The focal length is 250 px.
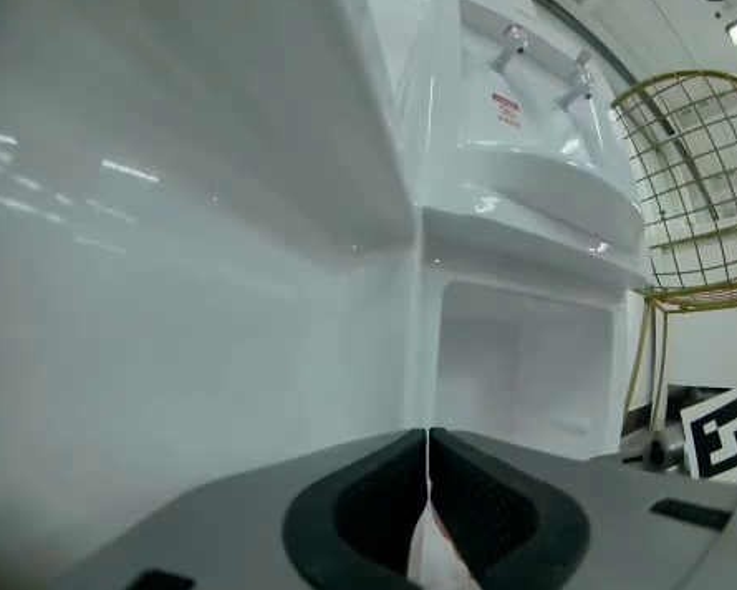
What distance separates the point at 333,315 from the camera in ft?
0.39

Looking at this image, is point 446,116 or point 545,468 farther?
point 446,116

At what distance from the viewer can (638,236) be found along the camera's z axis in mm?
147

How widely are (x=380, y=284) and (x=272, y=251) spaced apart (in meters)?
0.06

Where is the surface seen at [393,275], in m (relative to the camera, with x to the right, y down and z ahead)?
(0.013, -0.010, 0.128)

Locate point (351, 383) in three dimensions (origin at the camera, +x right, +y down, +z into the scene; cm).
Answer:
(-0.9, 4.3, 12.0)

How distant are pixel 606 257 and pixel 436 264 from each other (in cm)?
15.1

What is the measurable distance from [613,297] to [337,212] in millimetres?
307

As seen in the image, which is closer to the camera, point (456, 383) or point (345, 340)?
point (345, 340)

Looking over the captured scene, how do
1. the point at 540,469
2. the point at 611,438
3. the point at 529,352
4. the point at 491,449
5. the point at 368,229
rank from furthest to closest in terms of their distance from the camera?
the point at 529,352, the point at 611,438, the point at 368,229, the point at 491,449, the point at 540,469

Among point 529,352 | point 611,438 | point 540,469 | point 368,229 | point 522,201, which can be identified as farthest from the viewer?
point 529,352

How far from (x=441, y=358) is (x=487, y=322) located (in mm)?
92

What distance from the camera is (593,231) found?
147 mm

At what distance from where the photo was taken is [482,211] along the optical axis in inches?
5.37

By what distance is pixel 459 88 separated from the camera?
0.16 meters

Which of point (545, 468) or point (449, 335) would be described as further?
point (449, 335)

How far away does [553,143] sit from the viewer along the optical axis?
208 mm

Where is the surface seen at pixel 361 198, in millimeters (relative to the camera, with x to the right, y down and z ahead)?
(-3, -37, 93)

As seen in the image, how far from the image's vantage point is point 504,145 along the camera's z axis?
13.5 centimetres

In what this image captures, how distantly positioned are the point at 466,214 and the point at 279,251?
10.6cm

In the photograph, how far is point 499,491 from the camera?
2.05 inches

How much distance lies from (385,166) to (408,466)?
11.0cm

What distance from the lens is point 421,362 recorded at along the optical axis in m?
0.16
